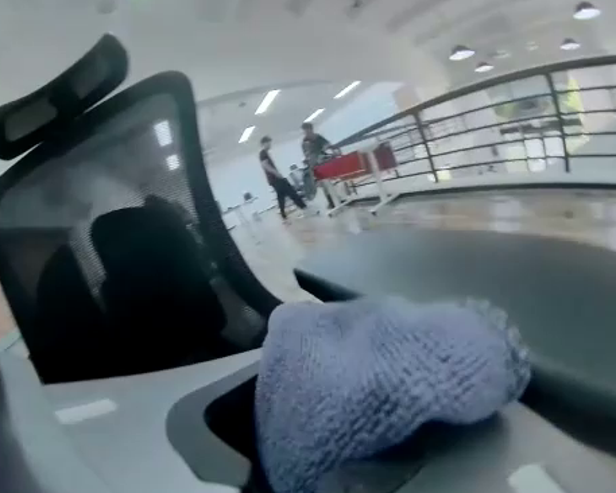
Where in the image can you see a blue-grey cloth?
(384, 379)

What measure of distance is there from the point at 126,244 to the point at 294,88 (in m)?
3.43

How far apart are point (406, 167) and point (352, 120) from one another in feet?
5.82

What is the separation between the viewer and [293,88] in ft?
8.73

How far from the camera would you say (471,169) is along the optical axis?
6.067ft

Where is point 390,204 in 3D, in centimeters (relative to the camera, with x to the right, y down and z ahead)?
(104.2, -54.1, 245.8)

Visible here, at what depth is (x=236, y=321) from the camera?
0.30m

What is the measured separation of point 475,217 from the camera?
4.486 ft

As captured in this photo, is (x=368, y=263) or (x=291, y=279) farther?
(x=291, y=279)

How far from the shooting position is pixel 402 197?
8.147 feet

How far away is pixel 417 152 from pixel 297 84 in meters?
1.99

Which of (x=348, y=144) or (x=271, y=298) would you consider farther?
(x=348, y=144)

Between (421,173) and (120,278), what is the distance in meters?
2.78

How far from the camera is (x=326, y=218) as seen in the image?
3.00 m

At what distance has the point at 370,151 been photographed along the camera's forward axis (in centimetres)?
220.5

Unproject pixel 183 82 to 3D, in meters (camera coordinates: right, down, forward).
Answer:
(-0.224, -0.300, 0.278)

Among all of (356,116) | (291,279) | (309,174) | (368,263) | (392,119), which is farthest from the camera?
(356,116)

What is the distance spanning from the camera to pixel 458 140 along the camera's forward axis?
1.85m
